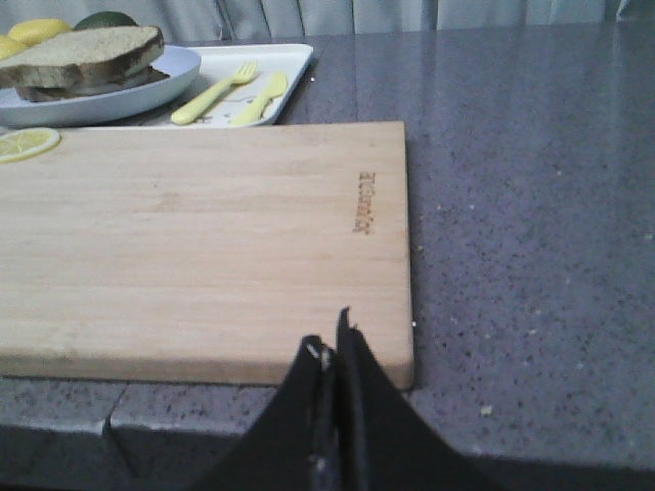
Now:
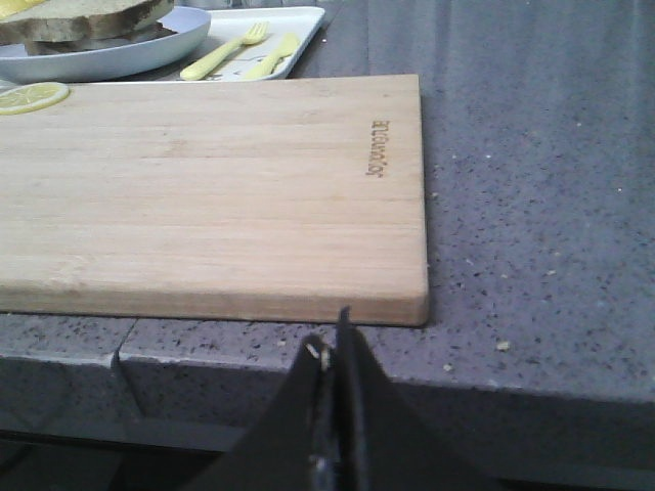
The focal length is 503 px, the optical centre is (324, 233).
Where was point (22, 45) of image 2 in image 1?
[13, 89]
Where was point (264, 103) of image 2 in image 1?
[254, 152]
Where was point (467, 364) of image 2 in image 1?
[452, 430]
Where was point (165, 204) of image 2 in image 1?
[156, 262]
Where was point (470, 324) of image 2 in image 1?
[454, 388]
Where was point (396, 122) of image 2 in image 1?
[382, 174]
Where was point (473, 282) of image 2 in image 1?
[457, 343]
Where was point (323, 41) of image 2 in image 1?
[312, 80]
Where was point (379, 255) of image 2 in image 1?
[365, 318]
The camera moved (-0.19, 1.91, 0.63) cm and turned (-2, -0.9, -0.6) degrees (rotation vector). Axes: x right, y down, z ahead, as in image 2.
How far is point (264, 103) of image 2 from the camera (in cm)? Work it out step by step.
Match in image 1: (254, 152)
Lens distortion: small
Without the rotation = (254, 152) rotated by (2, 0.9, 0.6) degrees = (263, 133)
Disparity in y = 133 - 103 = 30 px
Pixels from centre = 133 - 233 = -100 px
Depth = (focal length * move down - pixels from centre * move ahead) / disparity = (503 * 1.91 - (-100) * 0.63) / 30 = (960.73 - (-63)) / 30 = 1023.73 / 30 = 34.1 cm
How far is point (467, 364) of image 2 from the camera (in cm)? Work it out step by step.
Match in image 1: (452, 430)
Lens distortion: small
Without the rotation = (452, 430) rotated by (2, 0.9, 0.6) degrees = (457, 412)
Disparity in y = 412 - 364 = 48 px
Pixels from centre = 412 - 233 = 179 px
Depth = (focal length * move down - pixels from centre * move ahead) / disparity = (503 * 1.91 - 179 * 0.63) / 48 = (960.73 - 112.77) / 48 = 847.96 / 48 = 17.7 cm
